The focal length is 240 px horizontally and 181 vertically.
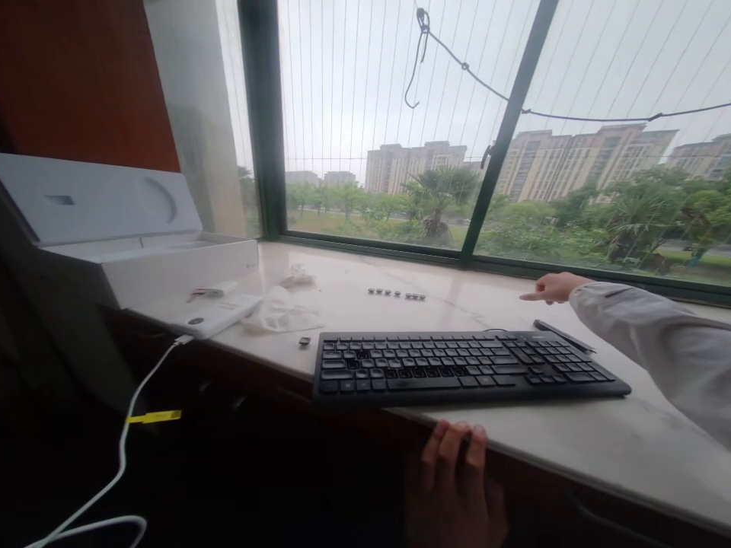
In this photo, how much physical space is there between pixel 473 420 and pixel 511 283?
0.693 metres

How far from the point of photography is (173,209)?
26.78 inches

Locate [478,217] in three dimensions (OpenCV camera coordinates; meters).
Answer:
(0.383, -0.253, 0.792)

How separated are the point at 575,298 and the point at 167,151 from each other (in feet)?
3.311

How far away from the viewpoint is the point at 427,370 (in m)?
0.321

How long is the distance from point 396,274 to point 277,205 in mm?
765

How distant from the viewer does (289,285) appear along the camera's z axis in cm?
62.4

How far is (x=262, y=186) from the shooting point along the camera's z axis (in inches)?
42.74

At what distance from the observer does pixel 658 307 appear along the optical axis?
274 millimetres

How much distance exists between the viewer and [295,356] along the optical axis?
35.5cm

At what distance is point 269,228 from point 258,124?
54.6cm

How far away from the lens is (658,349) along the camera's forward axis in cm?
25.9

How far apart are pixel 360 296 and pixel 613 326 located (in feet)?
1.468

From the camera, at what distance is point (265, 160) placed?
1019 mm

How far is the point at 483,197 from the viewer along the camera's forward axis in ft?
2.511

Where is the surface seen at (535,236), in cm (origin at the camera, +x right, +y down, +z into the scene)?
(325.8, -95.1, 446.9)

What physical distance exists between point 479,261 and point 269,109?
44.66 inches

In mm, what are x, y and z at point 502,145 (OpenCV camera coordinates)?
(398, -493, 675)
